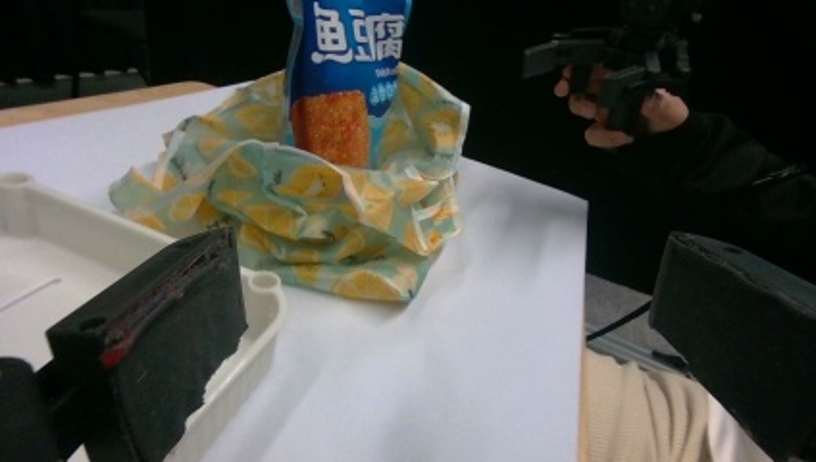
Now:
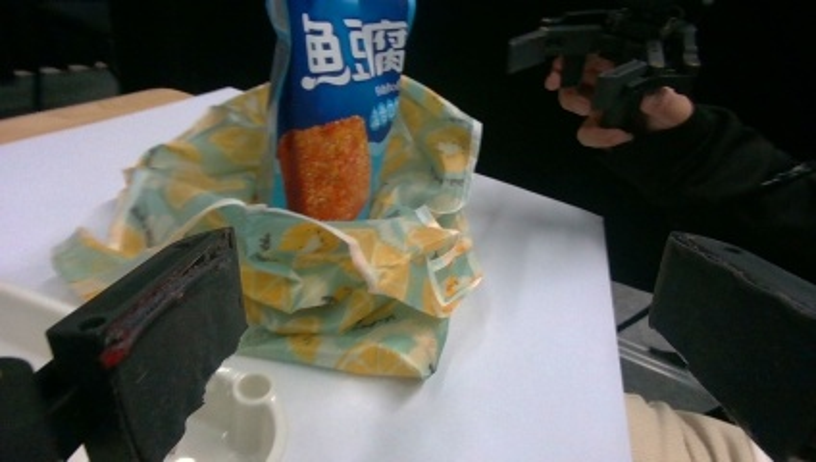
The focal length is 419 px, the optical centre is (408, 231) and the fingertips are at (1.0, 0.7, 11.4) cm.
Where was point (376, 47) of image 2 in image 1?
[377, 35]
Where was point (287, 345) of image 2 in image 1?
[292, 270]
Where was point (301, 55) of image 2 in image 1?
[311, 35]
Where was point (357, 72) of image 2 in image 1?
[358, 53]
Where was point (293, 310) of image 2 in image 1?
[298, 238]
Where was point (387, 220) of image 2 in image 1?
[378, 171]
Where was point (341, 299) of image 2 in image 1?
[338, 237]
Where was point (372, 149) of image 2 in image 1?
[371, 121]
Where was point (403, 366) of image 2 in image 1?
[386, 289]
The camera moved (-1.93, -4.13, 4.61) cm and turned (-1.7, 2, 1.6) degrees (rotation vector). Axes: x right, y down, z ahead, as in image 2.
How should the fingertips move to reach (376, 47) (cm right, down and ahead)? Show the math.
Match in image 1: (377, 35)
Lens distortion: small
Without the rotation = (377, 35) rotated by (1.7, -2, -1.6) degrees = (356, 20)
Shift in y = 20 − 47 = -27 px
Pixels from centre = 20 − 231 = -211 px
Depth = (focal length × move down − pixels from centre × move ahead) ÷ shift = (419 × (-4.13) − (-211) × 4.61) ÷ (-27) = (-1730.47 − (-972.71)) ÷ (-27) = -757.76 ÷ (-27) = 28.1 cm
Right of the camera = (x − centre x) × depth ÷ focal length = (376 − 408) × 28.1 ÷ 419 = -2.1 cm
Down from the camera = (y − centre y) × depth ÷ focal length = (47 − 231) × 28.1 ÷ 419 = -12.3 cm
From the fingertips = (right, down, depth) − fingertips = (-2.1, -12.3, 28.1) − (1.0, 0.7, 11.4) = (-3.1, -13.0, 16.7) cm
Between the fingers? no
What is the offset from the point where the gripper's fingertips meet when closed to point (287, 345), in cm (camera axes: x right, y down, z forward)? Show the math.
Match in image 1: (292, 270)
Lens distortion: small
Without the rotation = (292, 270) rotated by (1.7, -2, -1.6) degrees = (277, 261)
Shift in y = 261 − 345 = -84 px
Pixels from centre = 261 − 231 = 30 px
Depth = (focal length × move down − pixels from centre × move ahead) ÷ shift = (419 × (-4.13) − 30 × 4.61) ÷ (-84) = (-1730.47 − 138.3) ÷ (-84) = -1868.77 ÷ (-84) = 22.2 cm
Right of the camera = (x − centre x) × depth ÷ focal length = (287 − 408) × 22.2 ÷ 419 = -6.4 cm
Down from the camera = (y − centre y) × depth ÷ focal length = (345 − 231) × 22.2 ÷ 419 = 6.0 cm
From the fingertips = (right, down, depth) − fingertips = (-6.4, 6.0, 22.2) − (1.0, 0.7, 11.4) = (-7.4, 5.3, 10.8) cm
Between the fingers? no
